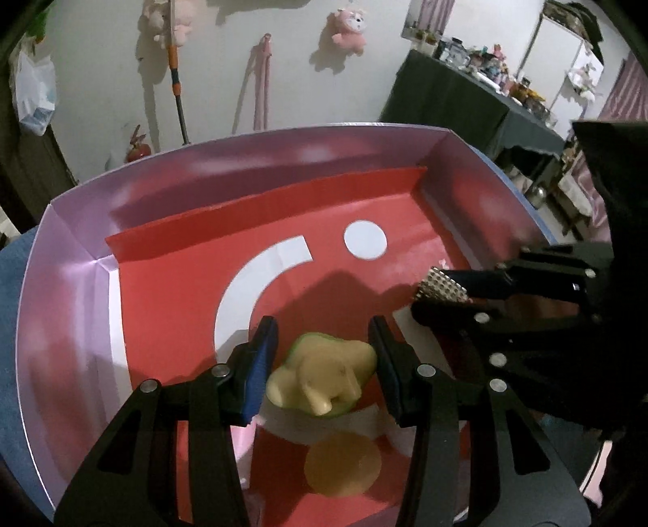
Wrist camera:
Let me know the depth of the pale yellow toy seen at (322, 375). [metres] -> approx. 0.083 m
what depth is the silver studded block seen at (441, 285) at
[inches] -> approx. 5.3 in
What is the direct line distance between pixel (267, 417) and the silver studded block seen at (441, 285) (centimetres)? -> approx. 12.3 cm
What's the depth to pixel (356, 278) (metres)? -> approx. 0.165 m
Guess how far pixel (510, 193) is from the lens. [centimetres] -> approx. 14.6 cm
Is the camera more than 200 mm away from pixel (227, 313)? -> no
